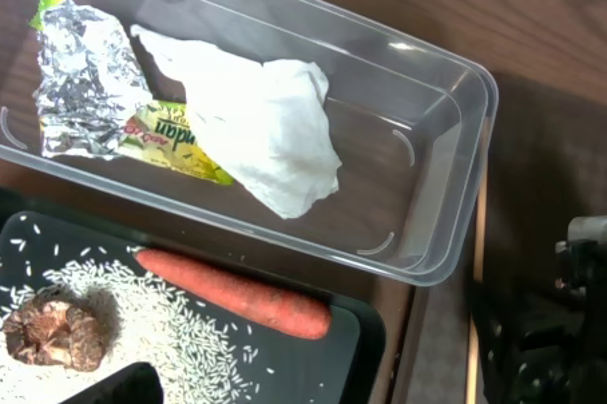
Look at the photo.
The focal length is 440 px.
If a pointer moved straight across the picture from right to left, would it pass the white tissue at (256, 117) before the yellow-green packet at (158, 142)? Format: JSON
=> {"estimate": "yes"}
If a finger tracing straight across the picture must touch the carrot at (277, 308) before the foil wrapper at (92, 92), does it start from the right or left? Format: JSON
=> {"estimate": "right"}
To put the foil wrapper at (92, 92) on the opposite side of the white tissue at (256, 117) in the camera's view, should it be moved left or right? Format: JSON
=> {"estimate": "right"}
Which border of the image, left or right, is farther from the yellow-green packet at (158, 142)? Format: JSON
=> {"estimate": "right"}
